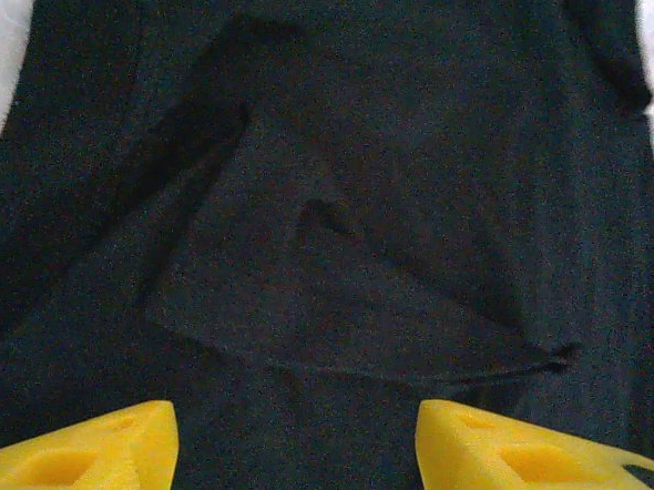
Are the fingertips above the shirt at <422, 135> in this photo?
Nope

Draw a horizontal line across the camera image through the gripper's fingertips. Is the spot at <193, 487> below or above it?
Below

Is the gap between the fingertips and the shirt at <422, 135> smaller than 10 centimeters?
Nope

